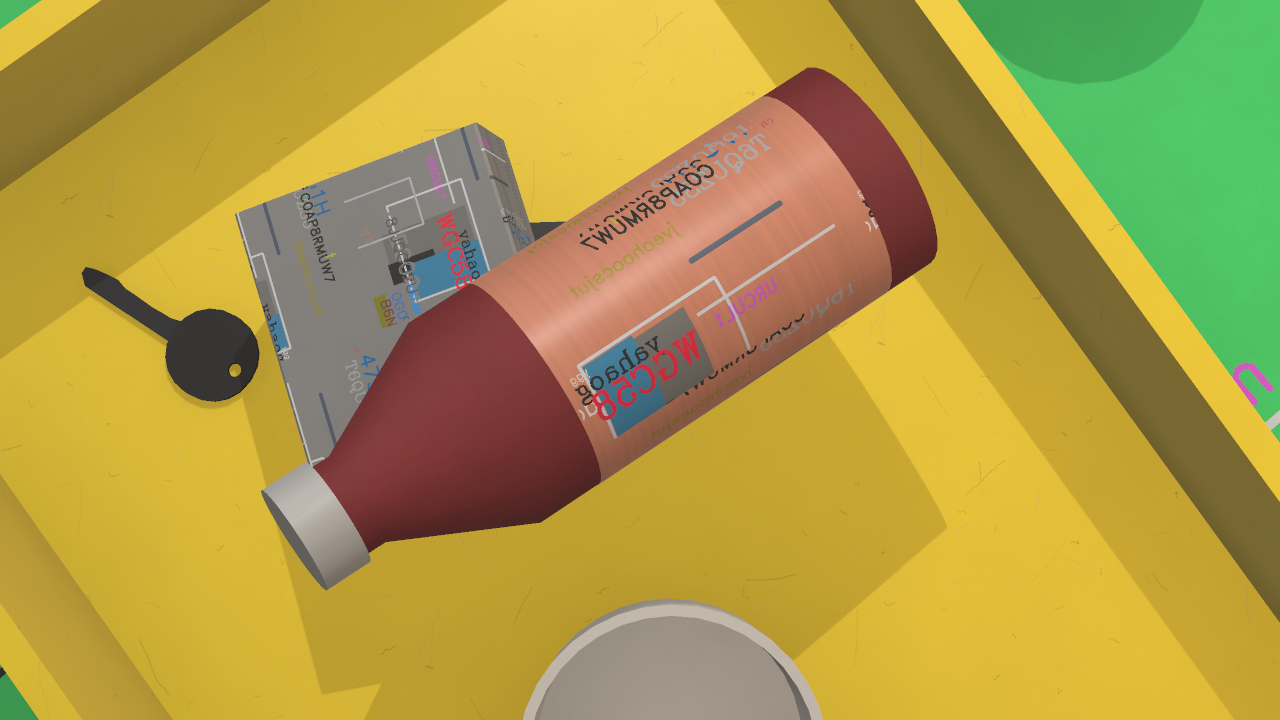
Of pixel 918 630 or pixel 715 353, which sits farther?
pixel 918 630

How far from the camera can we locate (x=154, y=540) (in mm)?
886

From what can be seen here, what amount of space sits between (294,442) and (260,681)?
7.1cm

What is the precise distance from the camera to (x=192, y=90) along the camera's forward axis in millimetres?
894

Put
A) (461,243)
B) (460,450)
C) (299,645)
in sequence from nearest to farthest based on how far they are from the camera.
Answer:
(460,450), (461,243), (299,645)

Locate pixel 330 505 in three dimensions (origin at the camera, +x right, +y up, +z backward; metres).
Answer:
(-0.076, -0.036, -0.740)

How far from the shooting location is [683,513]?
2.910ft

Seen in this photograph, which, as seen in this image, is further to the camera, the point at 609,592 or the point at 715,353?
the point at 609,592

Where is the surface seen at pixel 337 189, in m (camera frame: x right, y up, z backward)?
(-0.083, 0.047, -0.820)

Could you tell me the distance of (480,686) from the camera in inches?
34.80

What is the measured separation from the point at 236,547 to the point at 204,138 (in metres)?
0.122

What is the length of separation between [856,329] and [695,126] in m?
0.077

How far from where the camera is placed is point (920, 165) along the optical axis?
893 millimetres

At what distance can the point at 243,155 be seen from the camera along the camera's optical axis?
89.3cm

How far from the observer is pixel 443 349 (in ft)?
2.432

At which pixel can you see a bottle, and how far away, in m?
[618, 328], 0.743 m

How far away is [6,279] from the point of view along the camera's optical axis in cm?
89.1

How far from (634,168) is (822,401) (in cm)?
8.9
